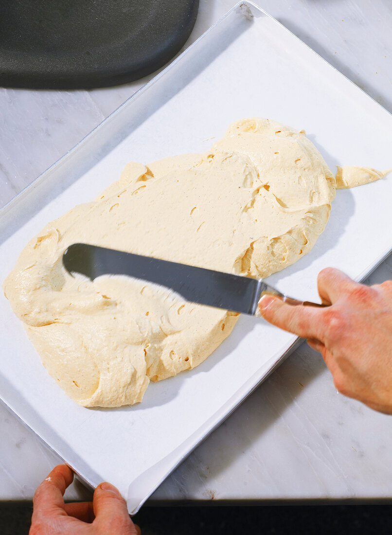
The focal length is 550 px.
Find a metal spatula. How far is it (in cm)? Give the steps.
Location: (176, 277)
Endpoints: (64, 254), (326, 305)
Size in the image = √((326 - 64)² + (305 - 254)²) = 267 px
Physical size ≈ 25.9 cm
Depth = focal length · physical size / size in the image = 550 · 25.9 / 267 = 53.4 cm
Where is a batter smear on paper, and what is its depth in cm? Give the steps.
Location: (180, 225)
Endpoints: (41, 357), (311, 145)
Size in the image = √((311 - 41)² + (357 - 145)²) = 343 px
Physical size ≈ 35.3 cm
Depth = focal length · physical size / size in the image = 550 · 35.3 / 343 = 56.6 cm
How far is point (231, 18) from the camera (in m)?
0.676
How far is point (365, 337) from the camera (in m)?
0.428
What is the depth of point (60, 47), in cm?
68.0
